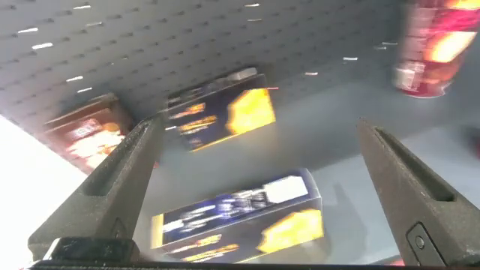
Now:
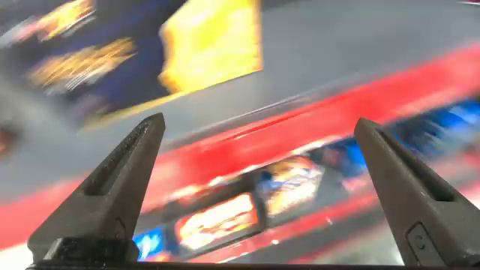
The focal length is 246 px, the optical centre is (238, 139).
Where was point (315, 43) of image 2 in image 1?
[364, 212]
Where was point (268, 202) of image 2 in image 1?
out of view
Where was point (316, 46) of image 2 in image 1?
[365, 216]
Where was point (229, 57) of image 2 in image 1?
[297, 235]
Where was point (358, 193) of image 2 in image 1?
out of view
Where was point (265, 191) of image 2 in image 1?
out of view
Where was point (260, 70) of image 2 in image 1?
[320, 237]
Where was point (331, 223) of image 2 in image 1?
out of view
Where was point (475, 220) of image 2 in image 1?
on the gripper
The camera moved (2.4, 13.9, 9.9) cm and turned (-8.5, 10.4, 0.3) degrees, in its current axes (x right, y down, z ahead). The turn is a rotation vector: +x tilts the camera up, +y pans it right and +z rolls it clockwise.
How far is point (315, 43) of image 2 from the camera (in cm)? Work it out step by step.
Match in image 1: (364, 212)
Lens distortion: small
Without the rotation = (364, 212) rotated by (8.5, -10.4, -0.3) degrees = (309, 170)
Parallax in y = 170 − 43 = 127 px
Pixels from centre = 170 − 139 = 31 px
Depth = (focal length × move down − pixels from centre × move ahead) / parallax = (246 × 13.9 − 31 × 9.9) / 127 = (3419.4 − 306.9) / 127 = 3112.5 / 127 = 24.5 cm
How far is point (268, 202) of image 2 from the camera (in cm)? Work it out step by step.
Match in image 1: out of view, so can't triangulate
Depth by eye ≈ 45.3 cm
